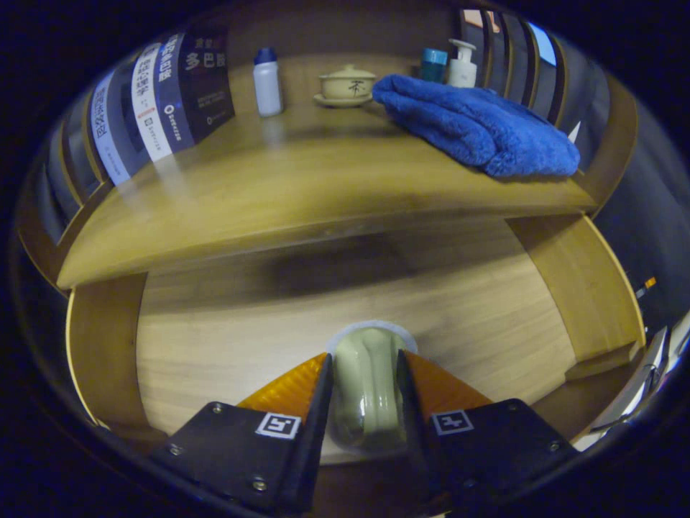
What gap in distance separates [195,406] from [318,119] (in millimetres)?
355

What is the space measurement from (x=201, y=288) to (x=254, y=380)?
12.7cm

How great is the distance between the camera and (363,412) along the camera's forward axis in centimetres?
10.7

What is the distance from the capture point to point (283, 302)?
0.21m

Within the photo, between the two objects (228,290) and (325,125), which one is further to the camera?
(228,290)

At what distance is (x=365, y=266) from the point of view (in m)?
0.23

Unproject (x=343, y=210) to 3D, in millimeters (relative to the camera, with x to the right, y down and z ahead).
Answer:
(-1, -26, 110)

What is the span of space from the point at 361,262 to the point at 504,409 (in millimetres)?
196

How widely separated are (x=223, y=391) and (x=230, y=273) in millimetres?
139

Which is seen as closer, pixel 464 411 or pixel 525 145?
pixel 464 411

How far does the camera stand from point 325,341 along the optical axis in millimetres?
190

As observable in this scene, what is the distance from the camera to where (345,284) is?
8.74 inches

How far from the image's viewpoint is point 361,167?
0.13 meters

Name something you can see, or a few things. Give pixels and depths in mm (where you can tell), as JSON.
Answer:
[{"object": "pulled-out drawer", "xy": [105, 345]}, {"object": "pump bottle", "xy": [462, 65]}, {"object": "teal cup", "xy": [433, 65]}, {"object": "blue cap", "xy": [265, 56]}, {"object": "folded blue towel", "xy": [479, 126], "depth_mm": 105}, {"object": "wooden countertop", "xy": [288, 187], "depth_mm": 124}]

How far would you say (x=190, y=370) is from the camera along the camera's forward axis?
6.71 inches

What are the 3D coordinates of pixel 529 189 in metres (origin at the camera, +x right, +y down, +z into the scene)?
(0.131, -0.060, 0.125)

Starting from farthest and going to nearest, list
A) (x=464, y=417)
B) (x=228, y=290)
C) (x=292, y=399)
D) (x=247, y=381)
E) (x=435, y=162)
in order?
(x=228, y=290), (x=247, y=381), (x=435, y=162), (x=292, y=399), (x=464, y=417)

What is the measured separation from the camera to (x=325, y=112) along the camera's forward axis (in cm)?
22.3
